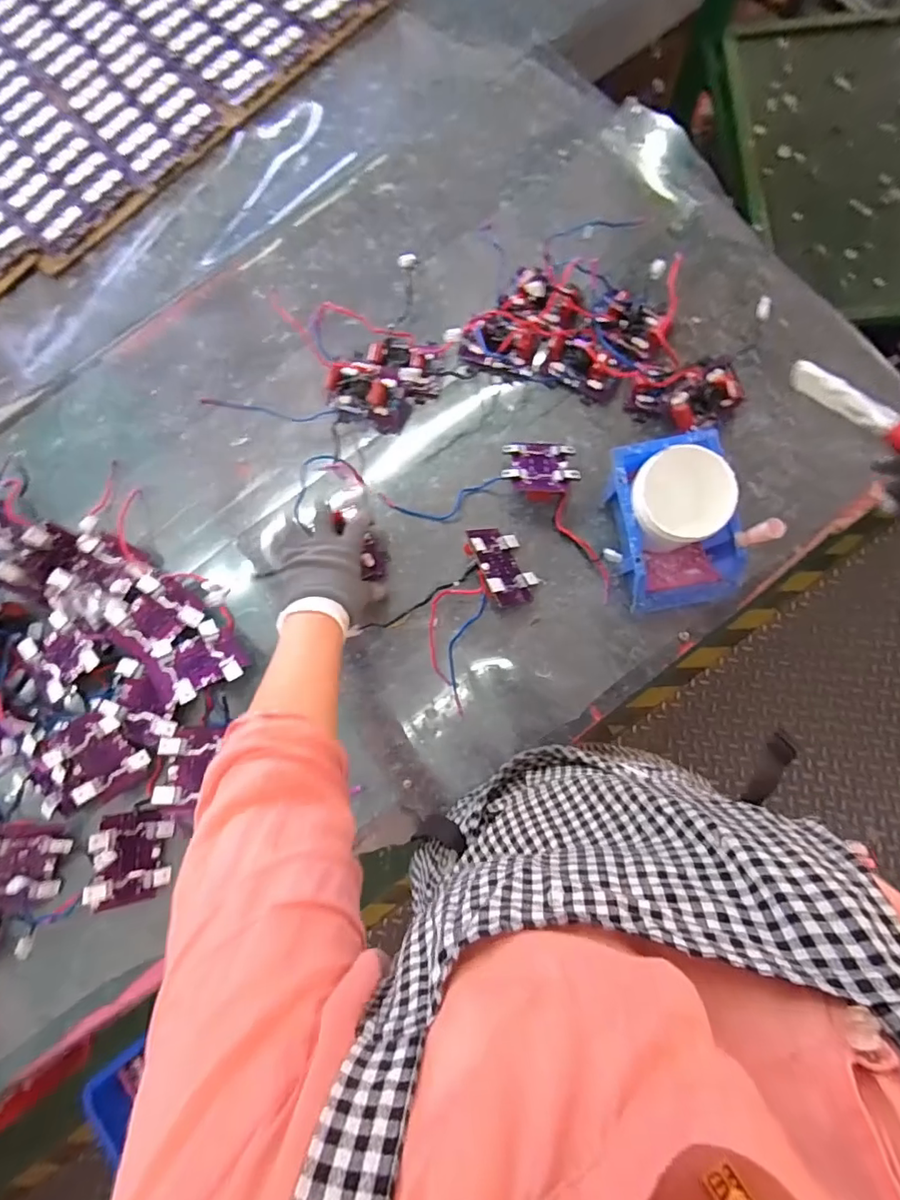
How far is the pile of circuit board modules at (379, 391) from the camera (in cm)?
68.3
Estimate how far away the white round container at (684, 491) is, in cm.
59.7
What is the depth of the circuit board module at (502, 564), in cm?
62.0
